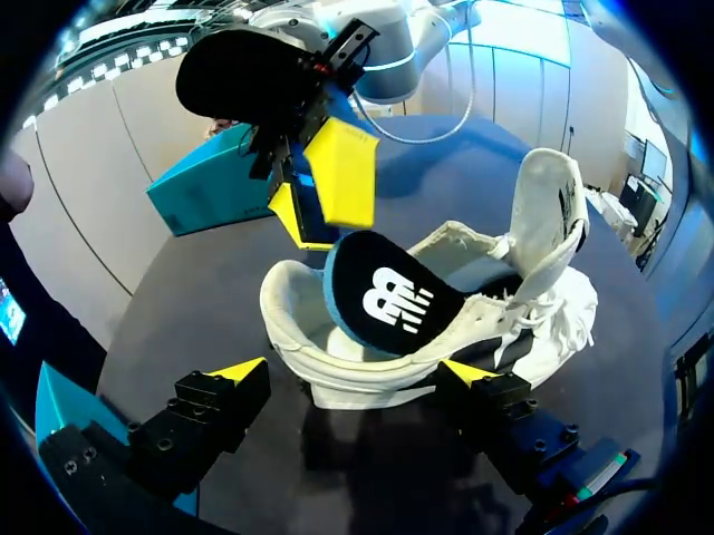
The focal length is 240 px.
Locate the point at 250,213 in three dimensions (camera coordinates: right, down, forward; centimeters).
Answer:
(-18.8, -10.8, 38.8)

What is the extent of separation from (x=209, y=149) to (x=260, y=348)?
62.2cm

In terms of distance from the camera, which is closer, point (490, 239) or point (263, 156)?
point (490, 239)

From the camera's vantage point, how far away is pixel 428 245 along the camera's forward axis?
14.0 centimetres

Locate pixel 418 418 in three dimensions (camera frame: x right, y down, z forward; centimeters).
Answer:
(5.1, 11.6, 15.8)

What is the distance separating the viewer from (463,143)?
1.665ft

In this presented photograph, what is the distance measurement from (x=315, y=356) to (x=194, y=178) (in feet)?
1.292

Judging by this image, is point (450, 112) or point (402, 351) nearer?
point (402, 351)

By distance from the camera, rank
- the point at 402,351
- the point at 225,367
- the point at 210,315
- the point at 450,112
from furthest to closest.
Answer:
the point at 450,112 > the point at 210,315 > the point at 225,367 > the point at 402,351

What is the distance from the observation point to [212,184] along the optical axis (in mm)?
336

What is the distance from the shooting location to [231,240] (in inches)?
14.42

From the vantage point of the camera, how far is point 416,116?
0.748m

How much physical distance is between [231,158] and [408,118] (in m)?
0.705

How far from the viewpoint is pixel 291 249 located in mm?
319

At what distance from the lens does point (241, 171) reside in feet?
1.053

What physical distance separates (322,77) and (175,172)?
0.539 m

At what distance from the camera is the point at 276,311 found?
11.6cm

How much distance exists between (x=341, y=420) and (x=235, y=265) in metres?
0.261

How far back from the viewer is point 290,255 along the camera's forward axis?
309mm

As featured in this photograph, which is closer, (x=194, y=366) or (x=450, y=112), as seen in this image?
(x=194, y=366)

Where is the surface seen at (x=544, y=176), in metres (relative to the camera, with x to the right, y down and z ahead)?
(0.092, -0.047, 0.079)

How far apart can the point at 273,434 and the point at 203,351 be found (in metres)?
0.136

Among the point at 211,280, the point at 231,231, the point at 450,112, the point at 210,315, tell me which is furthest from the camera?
the point at 450,112
